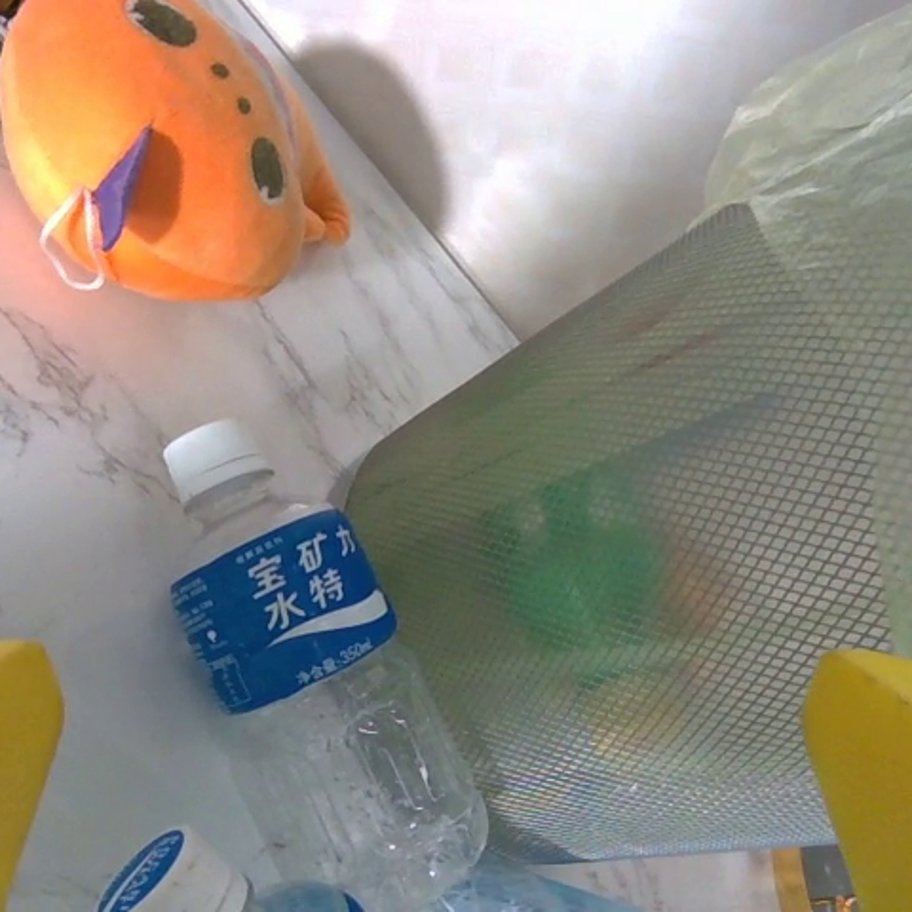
### Should a planner that only sees the right half of the picture be able to grasp the orange plush toy?
No

### Using screen coordinates where y increases downward, is the dy needed to move a cursor from the orange plush toy to the bottle at (360, 793) positive or negative?
Positive

### Switching this landscape shot to portrait by rotating it 90 degrees to the left, is the orange plush toy below or above the bottle at (360, 793)?
Below

### Trimming the image from the top edge downward, which of the bottle at (360, 793) or the orange plush toy stays visible longer?
The bottle

